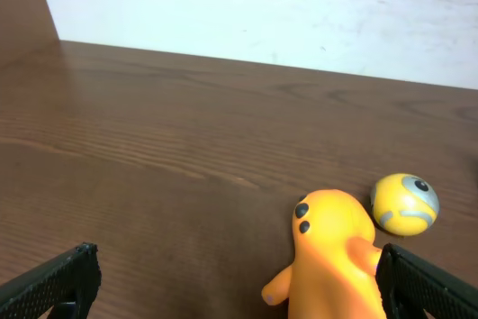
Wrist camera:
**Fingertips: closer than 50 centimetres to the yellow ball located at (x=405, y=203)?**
yes

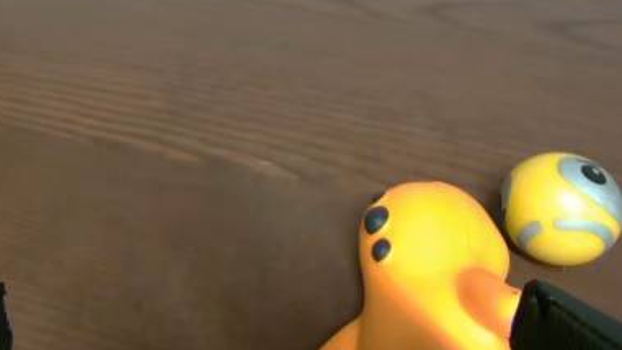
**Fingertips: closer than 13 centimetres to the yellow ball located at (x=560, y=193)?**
no

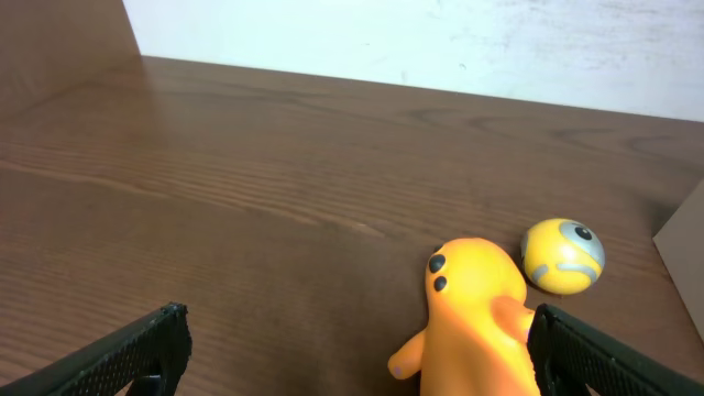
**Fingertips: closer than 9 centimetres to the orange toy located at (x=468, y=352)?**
no

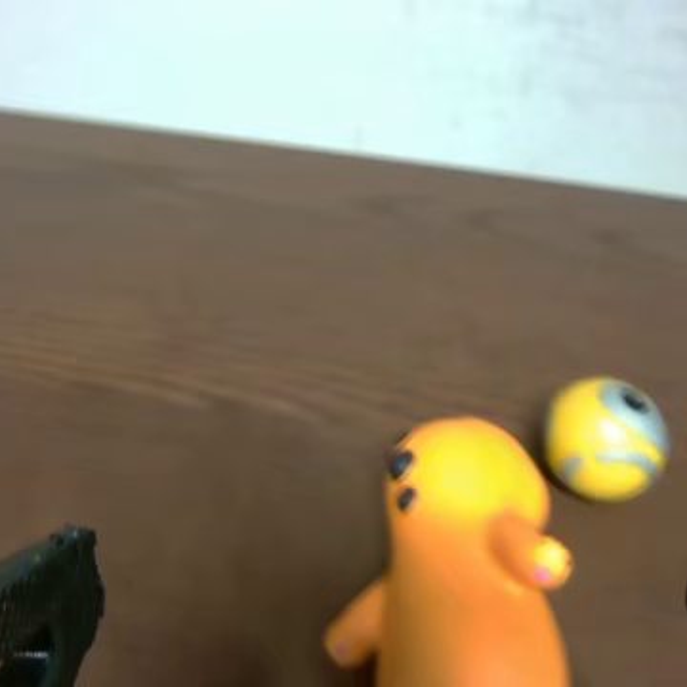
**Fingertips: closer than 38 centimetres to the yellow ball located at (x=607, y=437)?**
yes

